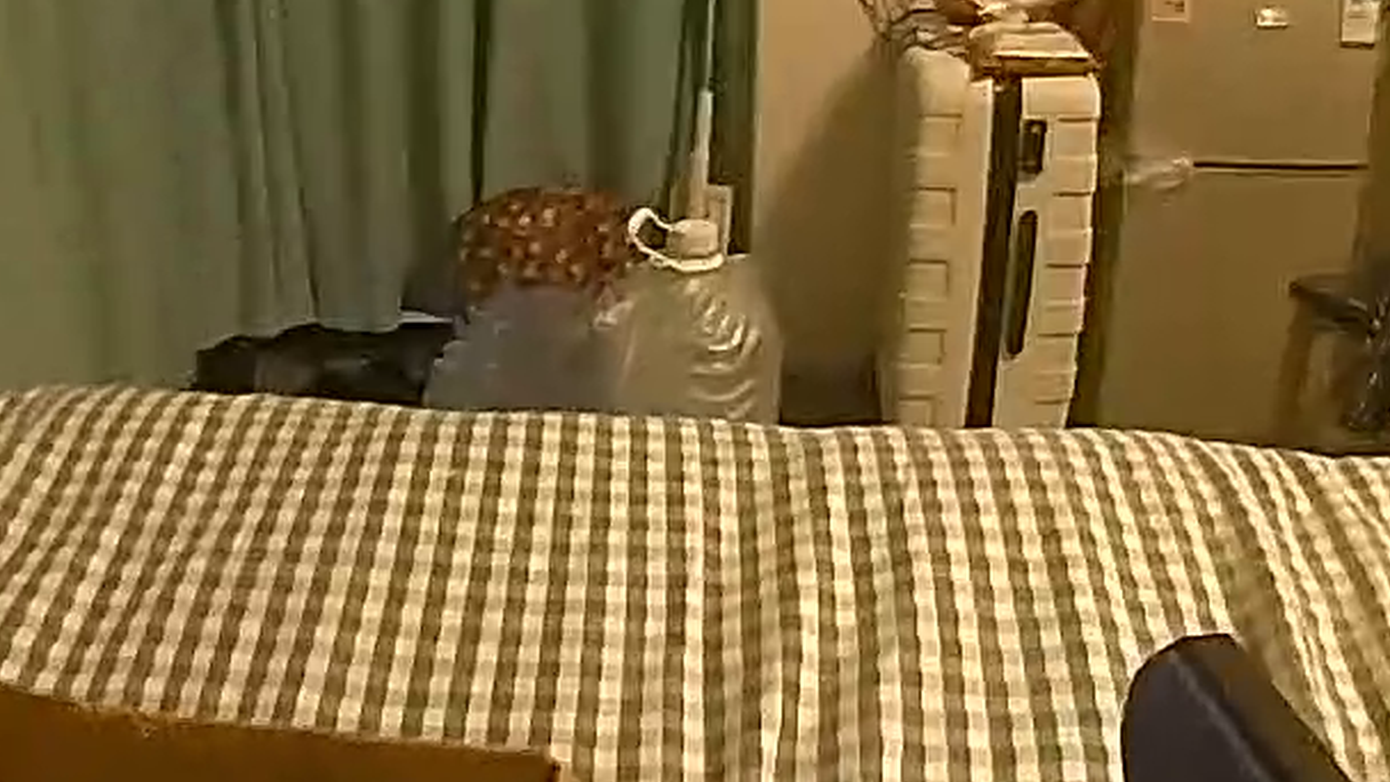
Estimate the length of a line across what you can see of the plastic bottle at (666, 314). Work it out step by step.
Actual span ≈ 23.7 cm
Edges: (599, 310), (775, 321)
Apparent span = √((775 − 599)² + (321 − 310)²) = 176 px
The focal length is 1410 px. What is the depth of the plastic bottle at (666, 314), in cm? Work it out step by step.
Distance = focal length × actual span / apparent span = 1410 × 23.7 / 176 = 189.9 cm
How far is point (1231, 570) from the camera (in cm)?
61.2
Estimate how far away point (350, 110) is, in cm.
251.1
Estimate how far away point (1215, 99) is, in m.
1.86
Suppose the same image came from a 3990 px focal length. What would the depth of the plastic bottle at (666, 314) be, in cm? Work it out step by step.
Distance = focal length × actual span / apparent span = 3990 × 23.7 / 176 = 537.3 cm
